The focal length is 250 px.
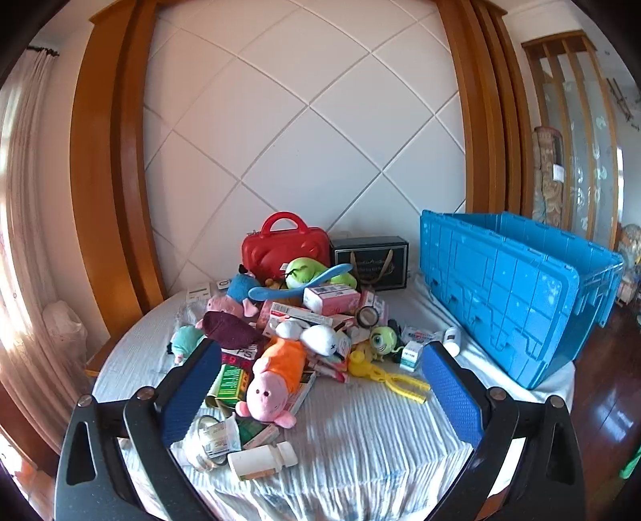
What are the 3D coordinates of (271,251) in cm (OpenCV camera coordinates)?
(-15.1, -6.3, 76.7)

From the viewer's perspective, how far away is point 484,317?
0.447 metres

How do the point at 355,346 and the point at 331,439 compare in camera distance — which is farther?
the point at 355,346

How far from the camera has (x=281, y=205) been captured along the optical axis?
3.195ft

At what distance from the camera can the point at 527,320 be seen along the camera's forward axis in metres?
0.320

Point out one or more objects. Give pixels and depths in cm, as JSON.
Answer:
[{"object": "red case", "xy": [282, 244], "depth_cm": 77.3}, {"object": "pink-and-orange pig plush", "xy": [275, 379], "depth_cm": 37.5}, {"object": "black gift box", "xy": [370, 261], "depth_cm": 83.4}, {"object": "white cloth-covered table", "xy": [360, 441], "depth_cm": 35.0}, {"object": "green one-eyed plush", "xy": [382, 341], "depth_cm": 52.5}, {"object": "white pill bottle", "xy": [263, 460], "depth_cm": 28.0}]

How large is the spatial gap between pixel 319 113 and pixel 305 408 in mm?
1002

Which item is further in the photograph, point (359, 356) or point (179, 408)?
point (359, 356)

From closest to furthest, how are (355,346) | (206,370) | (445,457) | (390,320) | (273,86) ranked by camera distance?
(206,370), (445,457), (355,346), (390,320), (273,86)

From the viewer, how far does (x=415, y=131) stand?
914 millimetres

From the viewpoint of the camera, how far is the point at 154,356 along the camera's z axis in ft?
1.853

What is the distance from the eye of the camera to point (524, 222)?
2.059 ft

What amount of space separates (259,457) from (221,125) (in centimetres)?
106.6

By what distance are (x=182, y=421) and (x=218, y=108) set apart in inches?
42.55

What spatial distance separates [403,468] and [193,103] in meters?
1.304

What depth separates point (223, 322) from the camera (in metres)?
0.494

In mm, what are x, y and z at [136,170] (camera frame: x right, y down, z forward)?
(-731, -404, 726)

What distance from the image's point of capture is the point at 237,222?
3.195 ft
